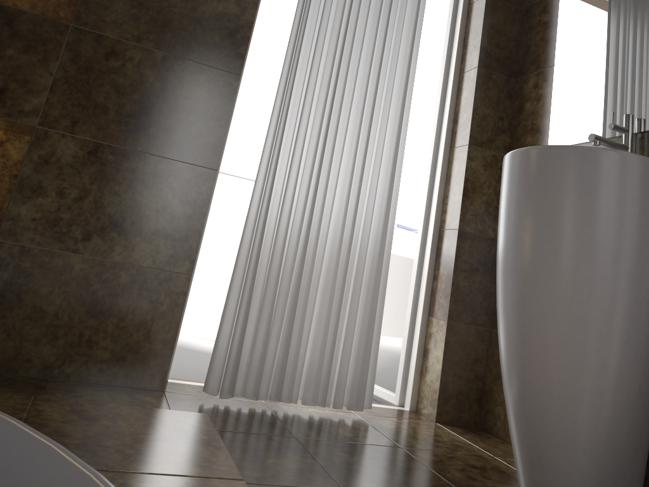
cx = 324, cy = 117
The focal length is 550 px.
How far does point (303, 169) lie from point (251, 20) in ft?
1.95

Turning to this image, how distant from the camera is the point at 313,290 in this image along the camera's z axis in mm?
1907

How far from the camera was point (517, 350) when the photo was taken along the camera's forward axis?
1.46m

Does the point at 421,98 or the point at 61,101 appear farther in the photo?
the point at 421,98

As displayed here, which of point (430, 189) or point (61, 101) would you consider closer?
point (61, 101)

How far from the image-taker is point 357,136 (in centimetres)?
207

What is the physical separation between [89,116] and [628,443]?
1.78 metres

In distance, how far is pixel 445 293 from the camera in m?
2.17

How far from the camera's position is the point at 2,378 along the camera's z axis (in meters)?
1.53

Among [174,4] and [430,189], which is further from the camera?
[430,189]

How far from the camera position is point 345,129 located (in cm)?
207

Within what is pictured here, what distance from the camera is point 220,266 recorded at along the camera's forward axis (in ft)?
13.9

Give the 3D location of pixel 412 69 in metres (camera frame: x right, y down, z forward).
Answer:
(0.36, -0.20, 2.26)

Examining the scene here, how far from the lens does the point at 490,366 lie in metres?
2.12

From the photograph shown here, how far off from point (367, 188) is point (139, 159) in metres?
0.83

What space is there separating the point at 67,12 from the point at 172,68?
54 centimetres

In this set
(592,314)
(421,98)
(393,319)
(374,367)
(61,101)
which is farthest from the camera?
(421,98)

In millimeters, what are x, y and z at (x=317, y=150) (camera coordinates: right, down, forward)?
(-25, 123, 2039)

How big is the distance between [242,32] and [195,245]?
781 millimetres

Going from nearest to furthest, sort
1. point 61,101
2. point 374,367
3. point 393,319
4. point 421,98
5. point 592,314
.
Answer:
1. point 592,314
2. point 61,101
3. point 374,367
4. point 393,319
5. point 421,98

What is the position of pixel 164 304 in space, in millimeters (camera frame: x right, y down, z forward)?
(-516, 601, 1765)

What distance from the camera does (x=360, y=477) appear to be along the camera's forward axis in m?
1.30

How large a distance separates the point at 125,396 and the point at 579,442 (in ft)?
4.03
